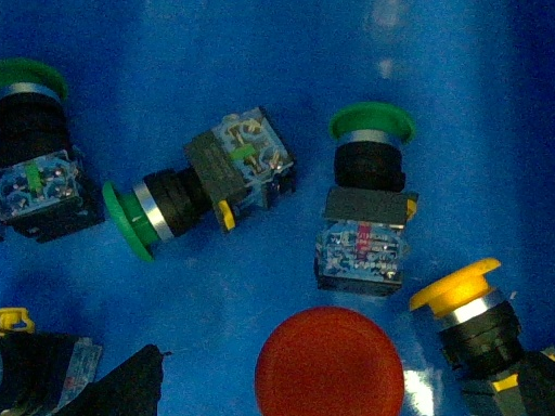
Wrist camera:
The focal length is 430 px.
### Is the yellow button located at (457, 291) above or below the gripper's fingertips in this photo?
above

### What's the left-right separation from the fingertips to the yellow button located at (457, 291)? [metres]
right by 0.052 m

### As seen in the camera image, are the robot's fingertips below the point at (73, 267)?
yes

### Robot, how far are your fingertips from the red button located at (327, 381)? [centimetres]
1.2 cm

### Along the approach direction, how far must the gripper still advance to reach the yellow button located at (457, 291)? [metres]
0.056 m

